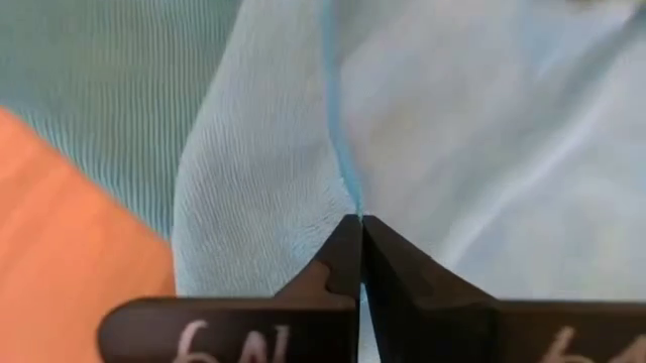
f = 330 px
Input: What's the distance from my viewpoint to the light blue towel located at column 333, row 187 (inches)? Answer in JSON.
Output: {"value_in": 6.0}
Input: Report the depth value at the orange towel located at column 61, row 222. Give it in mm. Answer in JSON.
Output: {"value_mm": 116}
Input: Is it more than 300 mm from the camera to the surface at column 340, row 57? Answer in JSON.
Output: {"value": false}
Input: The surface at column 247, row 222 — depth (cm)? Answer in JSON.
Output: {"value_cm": 13.9}
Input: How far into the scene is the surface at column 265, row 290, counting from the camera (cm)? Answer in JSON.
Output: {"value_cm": 13.6}
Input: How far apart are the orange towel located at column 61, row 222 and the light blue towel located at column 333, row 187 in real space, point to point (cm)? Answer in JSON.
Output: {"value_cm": 10.6}
